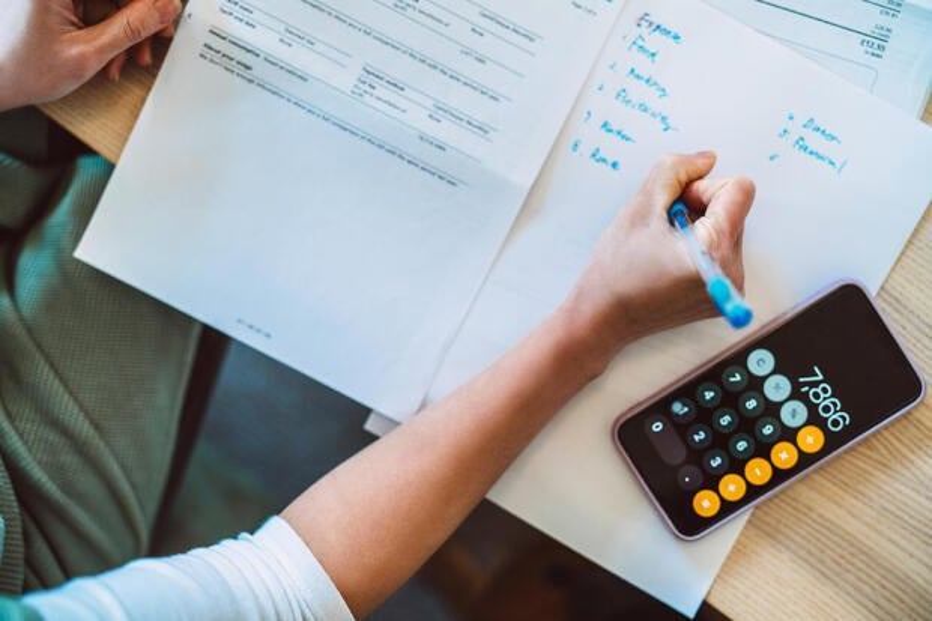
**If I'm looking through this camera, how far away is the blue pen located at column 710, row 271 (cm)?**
Approx. 53.0 centimeters

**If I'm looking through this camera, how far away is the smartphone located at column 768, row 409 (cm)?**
Approx. 57.9 centimeters

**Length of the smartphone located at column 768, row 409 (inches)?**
Approx. 6.1 inches

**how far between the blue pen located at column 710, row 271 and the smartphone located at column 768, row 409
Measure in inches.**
Approx. 3.9 inches

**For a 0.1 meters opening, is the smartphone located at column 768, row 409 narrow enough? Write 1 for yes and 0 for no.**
1

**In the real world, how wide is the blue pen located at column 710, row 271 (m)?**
Approx. 0.008 meters

